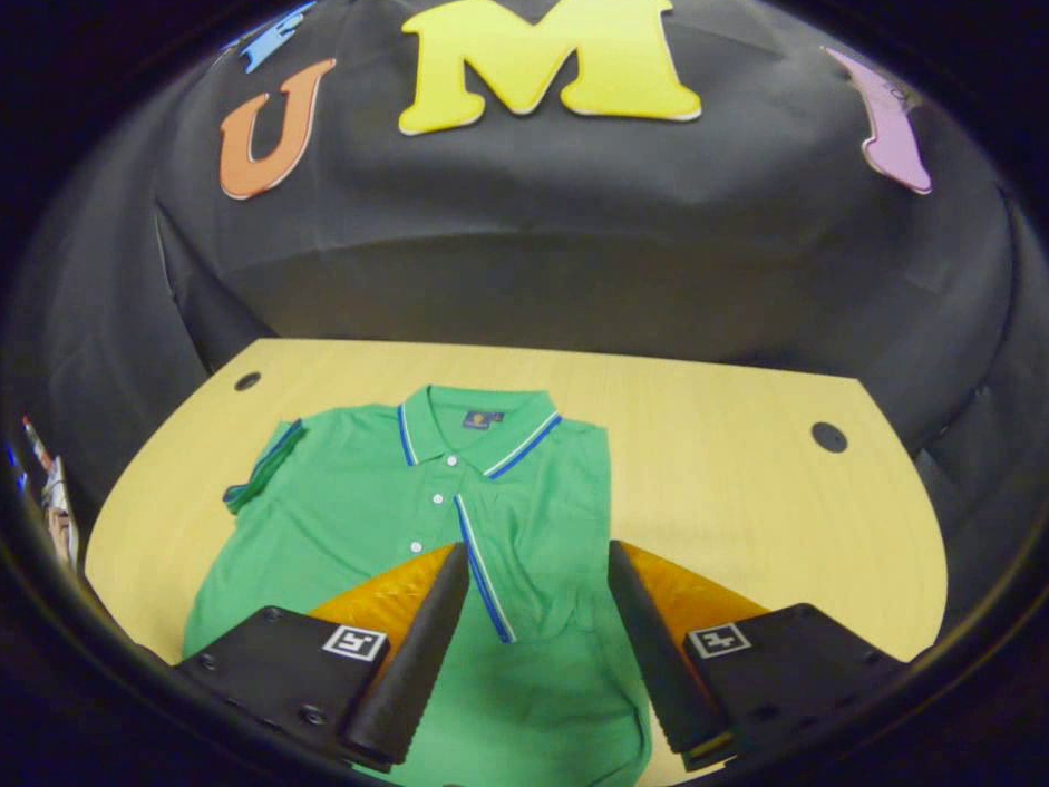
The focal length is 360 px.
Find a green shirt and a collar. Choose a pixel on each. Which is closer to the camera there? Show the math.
Green shirt: at (385, 482), depth ≈ 30.9 cm
Collar: at (510, 439), depth ≈ 35.6 cm
Compare the depths: 30.9 < 35.6
Answer: green shirt
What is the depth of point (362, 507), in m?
0.282
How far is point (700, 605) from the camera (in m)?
0.085
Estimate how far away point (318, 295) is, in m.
0.494
